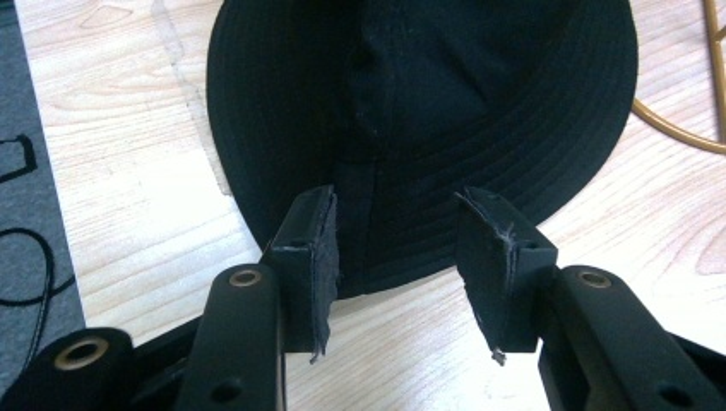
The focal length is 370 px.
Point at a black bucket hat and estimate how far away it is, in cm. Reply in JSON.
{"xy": [401, 100], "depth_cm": 13.8}
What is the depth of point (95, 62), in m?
0.22
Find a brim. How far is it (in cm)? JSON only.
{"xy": [529, 153], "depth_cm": 18.5}
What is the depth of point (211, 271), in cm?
18.0
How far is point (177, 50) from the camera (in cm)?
22.4
